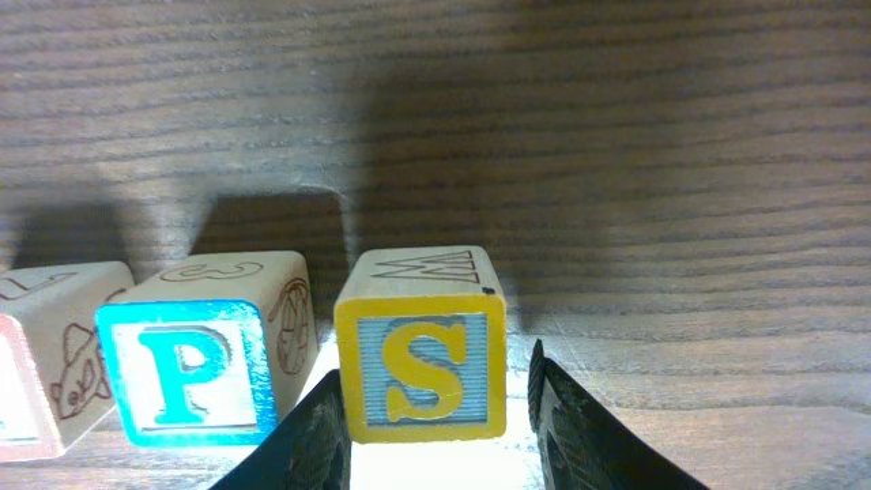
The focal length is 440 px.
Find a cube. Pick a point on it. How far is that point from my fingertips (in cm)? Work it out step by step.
Where the fingertips would meet: pixel (430, 405), depth: about 9.5 cm
Cube: pixel (422, 300), depth: about 7.5 cm
Forward = object depth - fingertip depth = 7.5 - 9.5 = -2.0 cm
Right of the fingertips: about -0.1 cm
Down from the fingertips: about -2.5 cm
Distance = sqrt(forward^2 + right^2 + down^2) = sqrt((-2.0)^2 + (-0.1)^2 + (-2.5)^2) = 3.2 cm
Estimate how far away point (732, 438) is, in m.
0.117
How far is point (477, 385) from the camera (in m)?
0.079
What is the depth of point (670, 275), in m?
0.105
